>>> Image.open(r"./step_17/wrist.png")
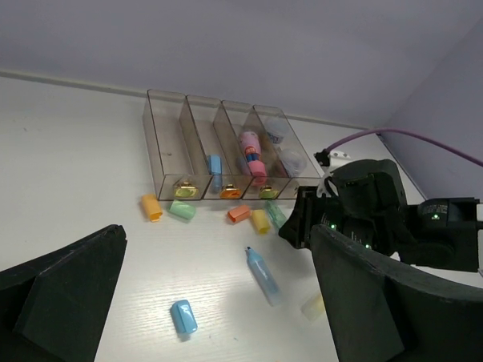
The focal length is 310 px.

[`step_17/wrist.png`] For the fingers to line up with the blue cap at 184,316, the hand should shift 0.050 m to the left.
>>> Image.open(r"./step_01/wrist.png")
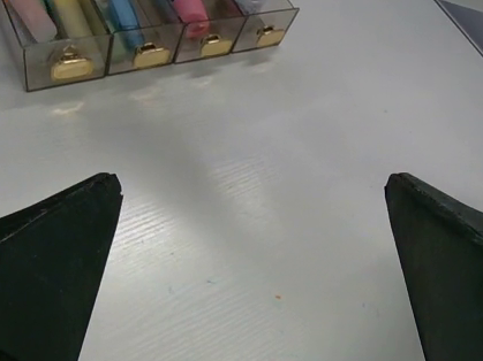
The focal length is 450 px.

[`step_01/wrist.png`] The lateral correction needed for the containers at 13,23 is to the left.
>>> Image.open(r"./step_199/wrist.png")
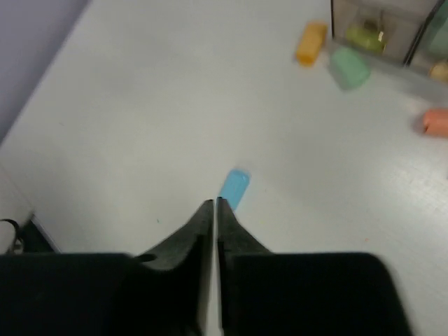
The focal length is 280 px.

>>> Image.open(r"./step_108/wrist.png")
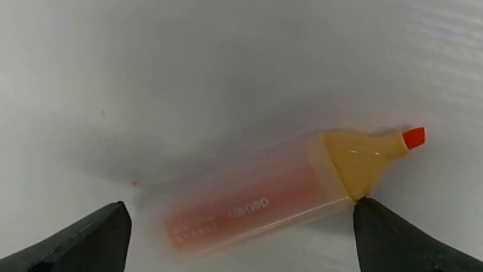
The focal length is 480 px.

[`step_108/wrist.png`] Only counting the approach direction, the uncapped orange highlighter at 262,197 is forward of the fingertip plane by 0.005 m.
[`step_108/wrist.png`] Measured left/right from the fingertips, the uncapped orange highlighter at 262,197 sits 0.007 m to the right.
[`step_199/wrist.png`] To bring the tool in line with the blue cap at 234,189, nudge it right.
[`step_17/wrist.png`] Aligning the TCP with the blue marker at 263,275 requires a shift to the right.
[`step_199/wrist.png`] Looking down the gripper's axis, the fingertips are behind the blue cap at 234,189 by 0.093 m.
